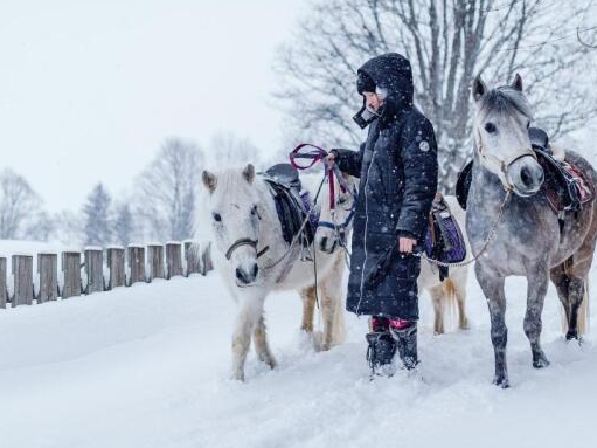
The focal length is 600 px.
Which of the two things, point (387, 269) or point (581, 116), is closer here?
point (387, 269)

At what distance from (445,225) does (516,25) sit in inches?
508

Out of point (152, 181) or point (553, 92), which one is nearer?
point (553, 92)

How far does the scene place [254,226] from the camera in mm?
4415

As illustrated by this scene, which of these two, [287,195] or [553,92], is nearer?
[287,195]

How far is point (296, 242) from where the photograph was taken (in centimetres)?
508

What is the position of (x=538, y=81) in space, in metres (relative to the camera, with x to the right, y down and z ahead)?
(6.40, -3.81, 16.02)

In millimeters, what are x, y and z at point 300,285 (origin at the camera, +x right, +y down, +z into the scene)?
(21, 565, 5456)

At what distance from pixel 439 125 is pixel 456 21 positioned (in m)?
2.88

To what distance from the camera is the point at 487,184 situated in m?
4.11

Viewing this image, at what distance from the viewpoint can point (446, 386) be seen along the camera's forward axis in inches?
158

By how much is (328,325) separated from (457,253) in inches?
55.9

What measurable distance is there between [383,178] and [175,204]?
150ft

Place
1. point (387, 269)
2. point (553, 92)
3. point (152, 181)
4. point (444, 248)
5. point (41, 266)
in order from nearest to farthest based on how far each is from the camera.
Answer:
point (387, 269), point (444, 248), point (41, 266), point (553, 92), point (152, 181)

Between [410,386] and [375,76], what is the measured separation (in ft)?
6.89

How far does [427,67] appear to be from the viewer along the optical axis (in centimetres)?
1714

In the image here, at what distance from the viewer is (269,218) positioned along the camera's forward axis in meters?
4.79

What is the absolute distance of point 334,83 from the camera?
17381mm

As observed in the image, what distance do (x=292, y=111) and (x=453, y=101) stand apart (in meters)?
4.79

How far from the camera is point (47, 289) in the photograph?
7.81m

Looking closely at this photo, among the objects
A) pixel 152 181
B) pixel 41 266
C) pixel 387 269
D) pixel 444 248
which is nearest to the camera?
pixel 387 269

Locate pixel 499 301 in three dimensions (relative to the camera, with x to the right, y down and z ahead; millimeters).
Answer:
(1383, 531, 4132)

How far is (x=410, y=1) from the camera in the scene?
16.2 m
